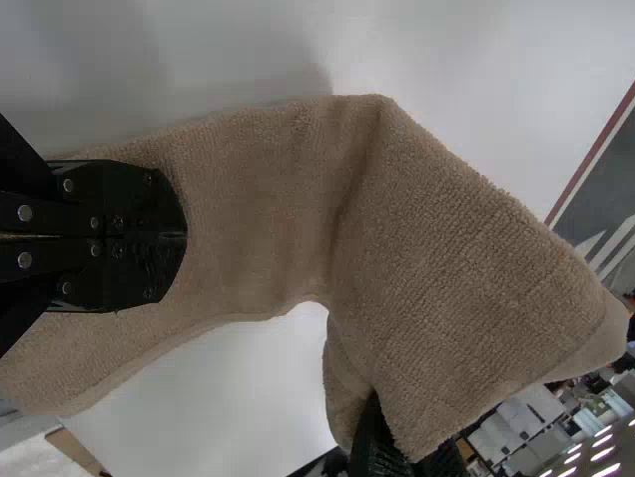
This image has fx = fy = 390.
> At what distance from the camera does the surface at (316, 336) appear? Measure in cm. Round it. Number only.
43
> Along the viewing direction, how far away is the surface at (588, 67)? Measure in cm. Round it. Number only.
35
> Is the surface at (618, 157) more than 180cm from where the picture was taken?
yes
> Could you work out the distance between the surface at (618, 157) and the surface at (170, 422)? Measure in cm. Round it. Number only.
368
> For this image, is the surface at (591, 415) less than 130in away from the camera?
no
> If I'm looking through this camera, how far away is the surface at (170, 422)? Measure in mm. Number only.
396
